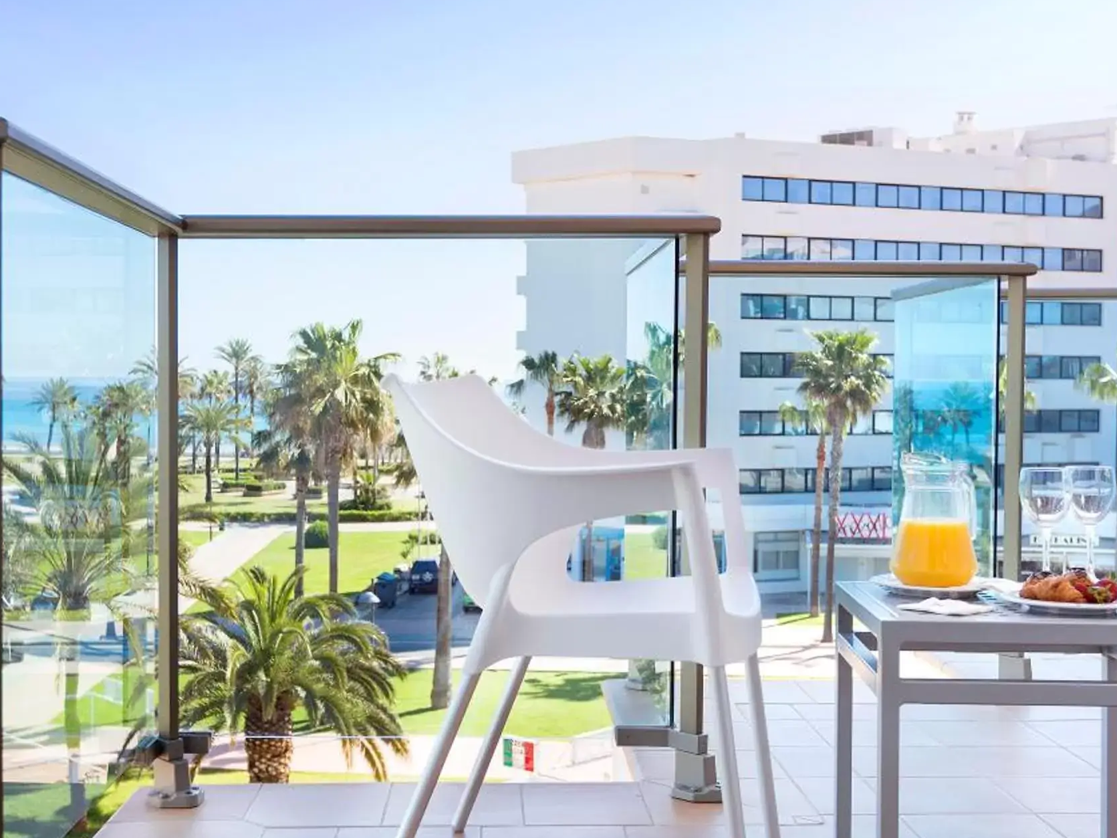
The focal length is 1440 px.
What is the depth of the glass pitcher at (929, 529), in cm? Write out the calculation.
Edges: (943, 456), (930, 588)
Real size ≈ 20.9 cm
Size in the image = √((943 − 930)² + (588 − 456)²) = 133 px
Distance = focal length × real size / size in the image = 1440 × 20.9 / 133 = 226.3 cm
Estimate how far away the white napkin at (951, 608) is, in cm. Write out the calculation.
Edges: (908, 602), (989, 612)
Real size ≈ 11.7 cm
Size in the image = √((989 − 908)² + (612 − 602)²) = 82 px
Distance = focal length × real size / size in the image = 1440 × 11.7 / 82 = 205.5 cm
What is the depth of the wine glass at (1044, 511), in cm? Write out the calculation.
Edges: (1044, 466), (1044, 571)
Real size ≈ 17.4 cm
Size in the image = 571 − 466 = 105 px
Distance = focal length × real size / size in the image = 1440 × 17.4 / 105 = 238.6 cm
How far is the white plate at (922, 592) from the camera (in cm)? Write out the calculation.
Edges: (872, 580), (989, 587)
Real size ≈ 18.1 cm
Size in the image = √((989 − 872)² + (587 − 580)²) = 117 px
Distance = focal length × real size / size in the image = 1440 × 18.1 / 117 = 222.8 cm
